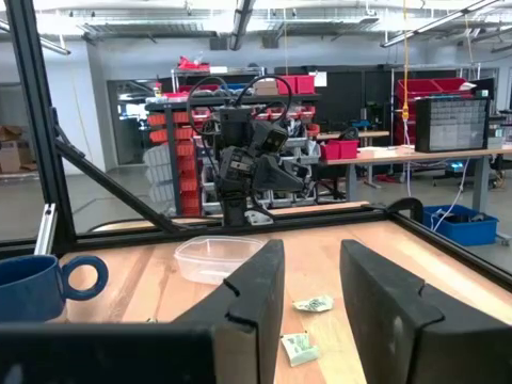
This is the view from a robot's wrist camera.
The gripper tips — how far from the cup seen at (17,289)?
43.3 centimeters
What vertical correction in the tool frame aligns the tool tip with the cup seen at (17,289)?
18.7 centimeters down
